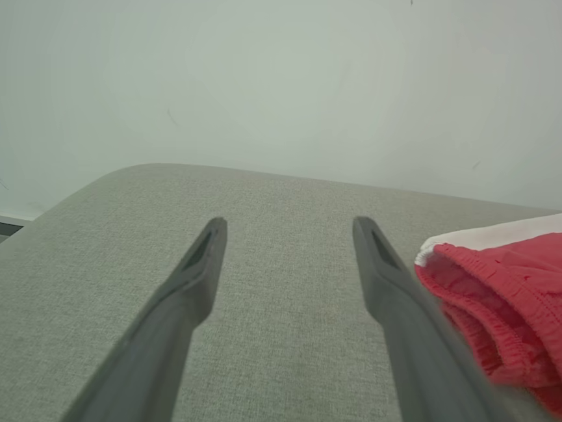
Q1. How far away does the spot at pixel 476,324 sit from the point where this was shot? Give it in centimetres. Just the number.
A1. 20.5

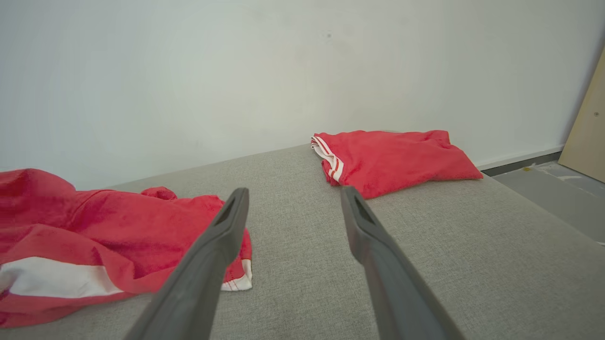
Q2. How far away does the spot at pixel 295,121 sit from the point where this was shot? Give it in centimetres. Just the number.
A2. 62.5

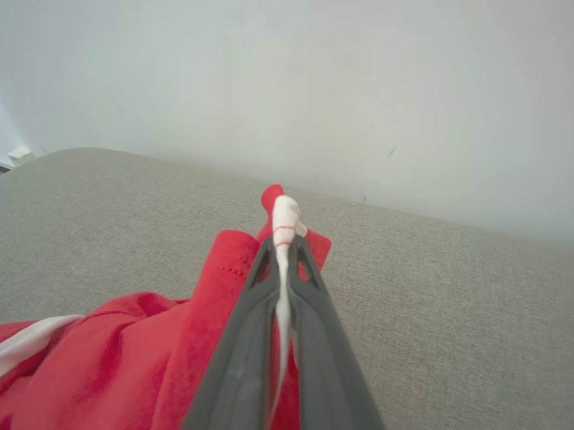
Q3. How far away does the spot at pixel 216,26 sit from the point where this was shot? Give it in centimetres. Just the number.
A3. 45.4

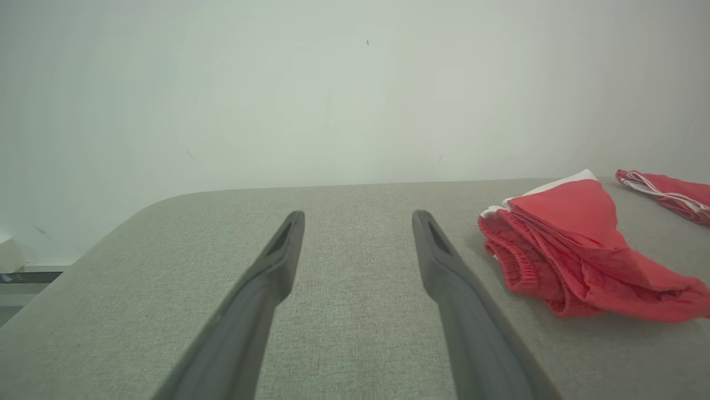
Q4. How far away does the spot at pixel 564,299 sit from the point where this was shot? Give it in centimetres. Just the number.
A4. 23.0

